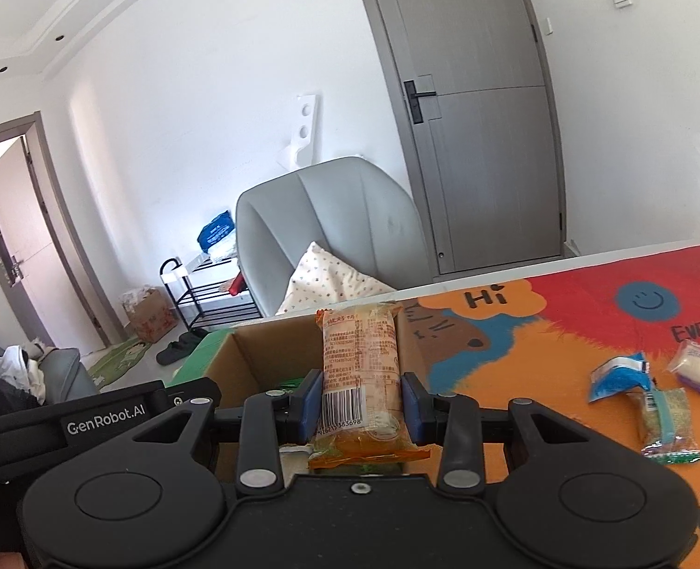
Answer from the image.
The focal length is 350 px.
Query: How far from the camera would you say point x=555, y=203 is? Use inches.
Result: 66.7 in.
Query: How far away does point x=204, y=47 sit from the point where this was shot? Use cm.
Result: 151.3 cm.
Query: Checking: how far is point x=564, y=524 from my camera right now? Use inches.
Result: 1.5 in.
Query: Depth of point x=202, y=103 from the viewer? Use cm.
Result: 167.9 cm.
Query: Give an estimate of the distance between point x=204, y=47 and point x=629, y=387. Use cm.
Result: 221.8 cm.
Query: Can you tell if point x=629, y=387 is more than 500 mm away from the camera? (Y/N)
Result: N.
